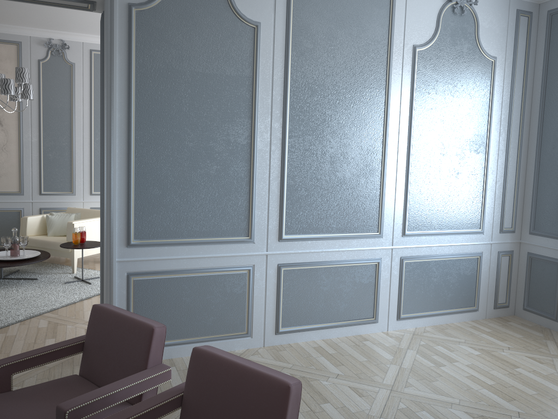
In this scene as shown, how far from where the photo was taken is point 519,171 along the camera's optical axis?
4.10 meters

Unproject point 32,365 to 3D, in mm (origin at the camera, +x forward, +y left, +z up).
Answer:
(2011, 1026, -685)

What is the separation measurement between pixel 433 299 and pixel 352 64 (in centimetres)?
196

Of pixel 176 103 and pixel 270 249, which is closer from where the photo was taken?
pixel 176 103

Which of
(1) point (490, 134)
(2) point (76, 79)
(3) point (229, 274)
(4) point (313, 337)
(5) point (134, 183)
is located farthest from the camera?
(2) point (76, 79)

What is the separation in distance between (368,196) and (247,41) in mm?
1394

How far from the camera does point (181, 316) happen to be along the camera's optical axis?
3123mm

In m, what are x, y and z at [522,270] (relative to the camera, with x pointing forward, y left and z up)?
(4.19, -2.11, -0.60)

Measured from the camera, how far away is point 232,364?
1630mm

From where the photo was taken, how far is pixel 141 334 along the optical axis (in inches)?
77.1

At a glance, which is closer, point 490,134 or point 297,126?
point 297,126

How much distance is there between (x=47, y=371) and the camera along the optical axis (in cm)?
289

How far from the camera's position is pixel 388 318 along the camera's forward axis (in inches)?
148

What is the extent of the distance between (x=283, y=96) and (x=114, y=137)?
1122 mm

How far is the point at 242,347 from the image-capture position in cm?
331

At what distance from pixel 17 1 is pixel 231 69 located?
129 centimetres

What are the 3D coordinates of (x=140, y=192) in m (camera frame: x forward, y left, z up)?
(2.95, 0.84, 0.05)

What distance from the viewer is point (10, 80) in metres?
4.30

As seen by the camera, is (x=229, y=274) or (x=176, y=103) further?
(x=229, y=274)

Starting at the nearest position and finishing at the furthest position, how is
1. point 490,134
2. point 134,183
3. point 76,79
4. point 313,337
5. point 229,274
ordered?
point 134,183 < point 229,274 < point 313,337 < point 490,134 < point 76,79

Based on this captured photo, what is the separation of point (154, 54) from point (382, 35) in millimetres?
1637

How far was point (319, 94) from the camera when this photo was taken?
132 inches

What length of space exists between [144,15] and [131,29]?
0.12m
